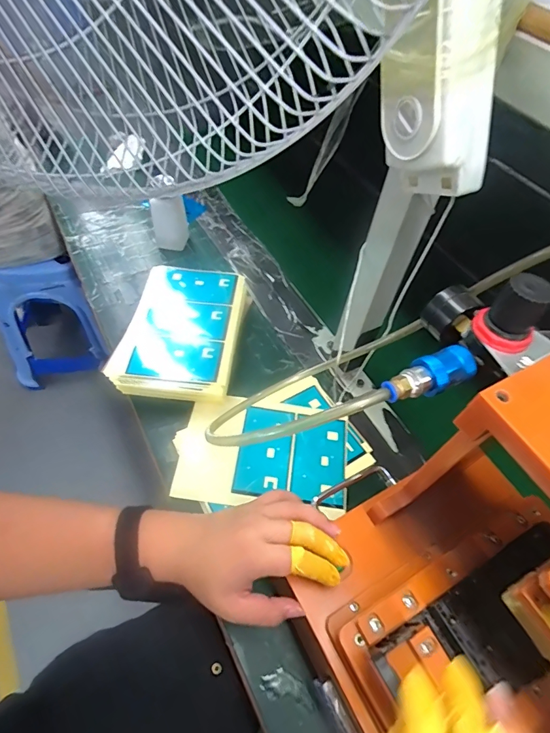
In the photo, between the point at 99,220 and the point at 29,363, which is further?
the point at 29,363

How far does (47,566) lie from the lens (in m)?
0.366

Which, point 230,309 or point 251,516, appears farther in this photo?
point 230,309

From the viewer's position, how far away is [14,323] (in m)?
1.203

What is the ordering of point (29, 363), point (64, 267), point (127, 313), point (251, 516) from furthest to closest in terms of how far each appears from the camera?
point (29, 363)
point (64, 267)
point (127, 313)
point (251, 516)

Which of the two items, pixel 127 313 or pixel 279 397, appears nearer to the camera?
pixel 279 397

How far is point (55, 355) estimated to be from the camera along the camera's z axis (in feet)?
4.634

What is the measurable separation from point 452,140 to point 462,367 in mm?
169

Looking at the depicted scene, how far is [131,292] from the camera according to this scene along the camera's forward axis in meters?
0.724

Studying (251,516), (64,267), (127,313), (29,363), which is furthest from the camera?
(29,363)

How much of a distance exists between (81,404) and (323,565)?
1343 millimetres

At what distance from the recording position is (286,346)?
2.227ft

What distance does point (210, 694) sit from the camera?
44.3 centimetres

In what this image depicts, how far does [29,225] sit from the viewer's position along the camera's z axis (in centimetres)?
97.7

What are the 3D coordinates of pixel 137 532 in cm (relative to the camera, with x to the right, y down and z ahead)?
(-13.0, 15.7, 38.1)

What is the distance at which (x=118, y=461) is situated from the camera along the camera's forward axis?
5.153 ft

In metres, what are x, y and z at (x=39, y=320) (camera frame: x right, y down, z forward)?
(-0.864, -0.171, 1.475)

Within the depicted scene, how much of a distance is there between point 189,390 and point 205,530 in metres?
0.227

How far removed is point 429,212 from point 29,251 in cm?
103.6

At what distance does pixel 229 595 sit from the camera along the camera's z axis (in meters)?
0.342

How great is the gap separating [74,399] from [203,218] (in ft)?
3.056

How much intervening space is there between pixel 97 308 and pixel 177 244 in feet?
0.675

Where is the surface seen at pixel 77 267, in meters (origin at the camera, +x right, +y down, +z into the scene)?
(-0.377, -0.190, 0.766)
